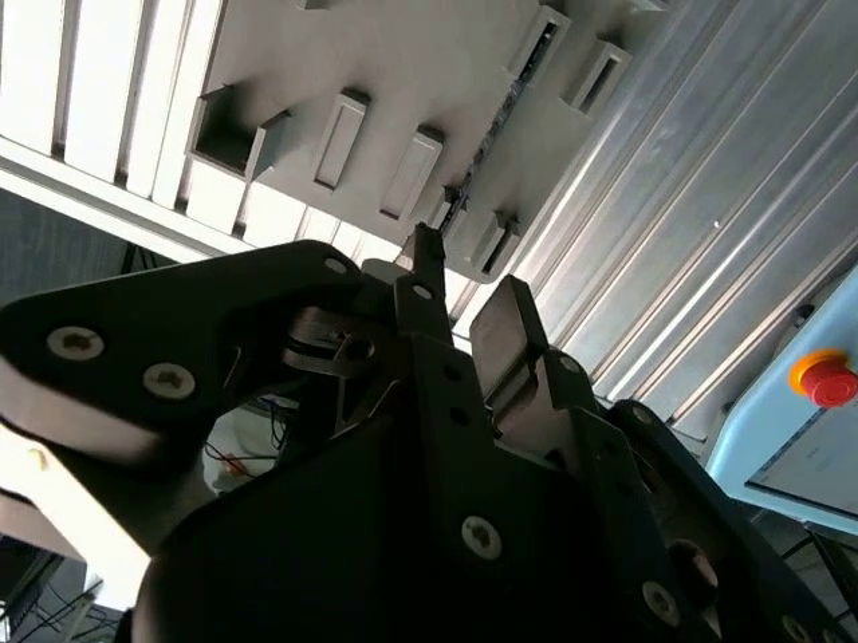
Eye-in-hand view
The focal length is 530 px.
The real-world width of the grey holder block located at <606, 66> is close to 2 cm.
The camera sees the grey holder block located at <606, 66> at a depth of 27 cm.
